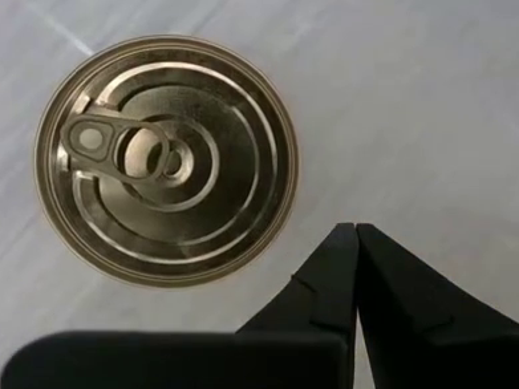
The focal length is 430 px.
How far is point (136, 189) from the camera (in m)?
0.145
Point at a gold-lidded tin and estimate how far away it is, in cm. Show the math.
Position in the image: (166, 148)
Opposite edges: (36, 161), (296, 161)
Size in the image = 296 - 36 = 260 px
Actual size: about 8.4 cm
Depth = focal length * actual size / size in the image = 430 * 8.4 / 260 = 13.9 cm
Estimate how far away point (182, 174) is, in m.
0.149
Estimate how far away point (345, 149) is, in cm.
20.8
